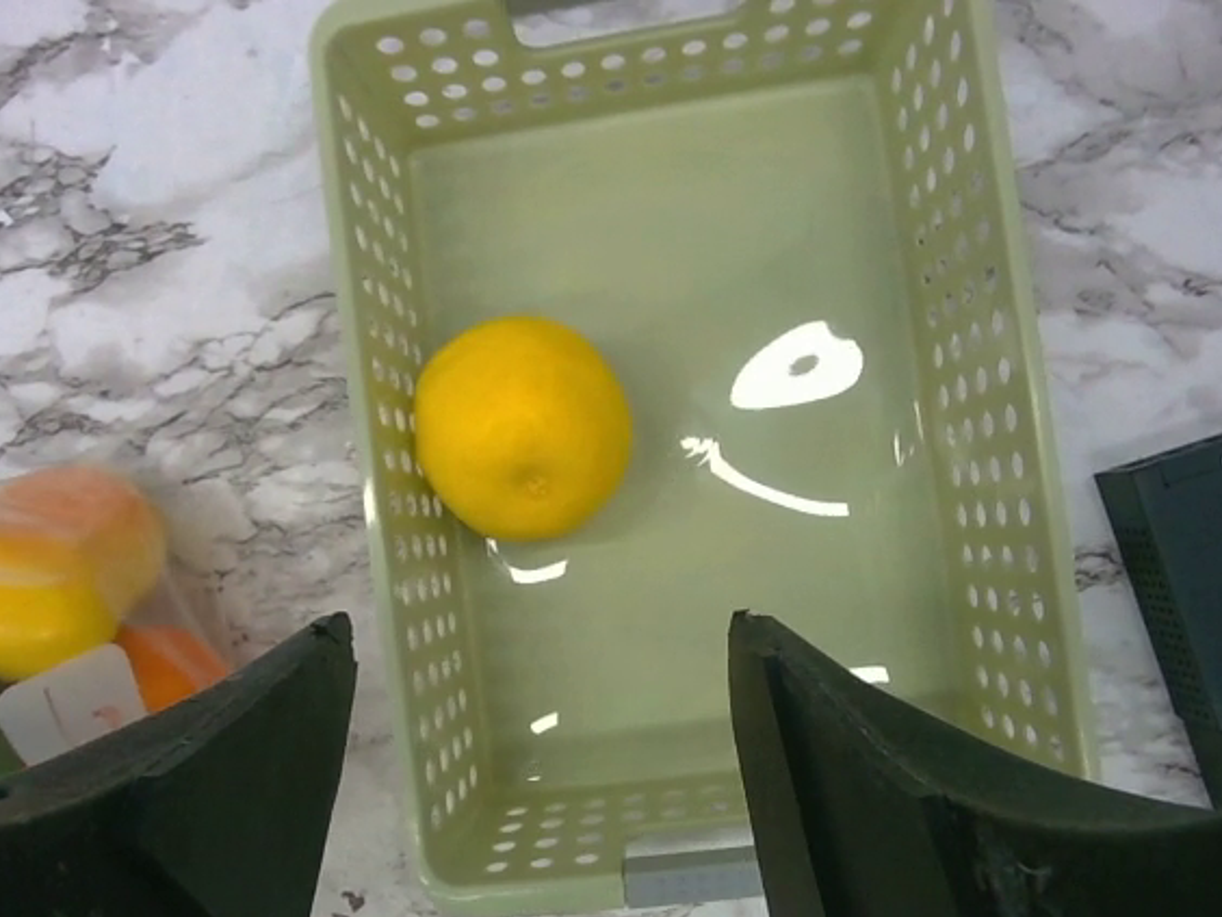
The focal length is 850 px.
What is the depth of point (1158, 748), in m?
0.326
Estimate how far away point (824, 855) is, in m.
0.095
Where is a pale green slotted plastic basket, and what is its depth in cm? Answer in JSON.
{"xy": [757, 196], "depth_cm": 33.8}
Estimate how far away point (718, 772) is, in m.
0.335
